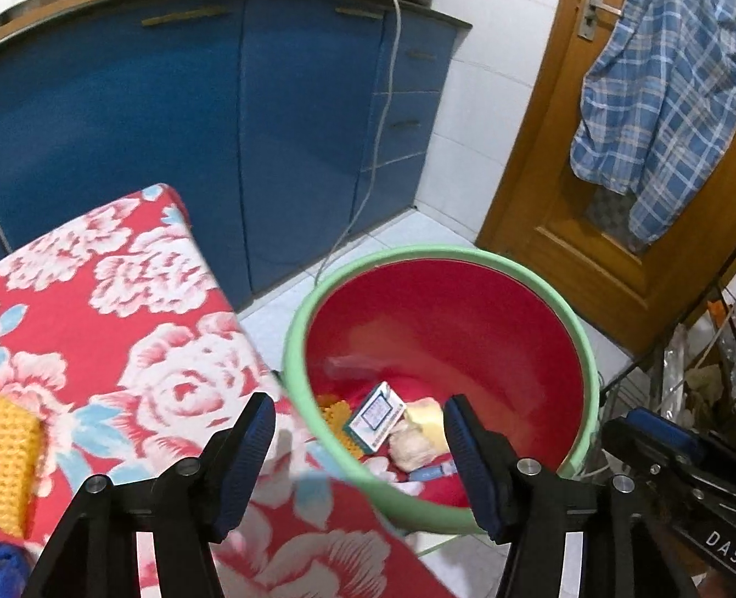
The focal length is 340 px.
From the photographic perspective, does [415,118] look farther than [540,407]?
Yes

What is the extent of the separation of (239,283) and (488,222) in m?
0.848

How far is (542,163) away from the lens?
0.890 m

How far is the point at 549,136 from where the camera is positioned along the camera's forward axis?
82.7cm

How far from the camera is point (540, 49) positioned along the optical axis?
710 millimetres

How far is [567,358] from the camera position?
0.259 m

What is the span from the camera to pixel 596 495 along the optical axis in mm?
62

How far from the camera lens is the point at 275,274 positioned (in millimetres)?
898

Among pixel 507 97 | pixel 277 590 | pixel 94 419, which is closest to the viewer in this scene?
pixel 277 590

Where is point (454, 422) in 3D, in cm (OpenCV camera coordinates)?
(2.9, 4.0, 10.4)

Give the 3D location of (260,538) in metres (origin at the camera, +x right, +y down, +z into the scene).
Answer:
(-0.049, 0.109, 0.121)

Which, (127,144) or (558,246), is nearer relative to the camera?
(127,144)

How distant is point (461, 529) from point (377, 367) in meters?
0.272

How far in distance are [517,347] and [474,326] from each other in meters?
0.052

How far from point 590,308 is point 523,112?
2.298ft

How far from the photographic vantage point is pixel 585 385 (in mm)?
226

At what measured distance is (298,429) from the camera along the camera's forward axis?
0.163 meters
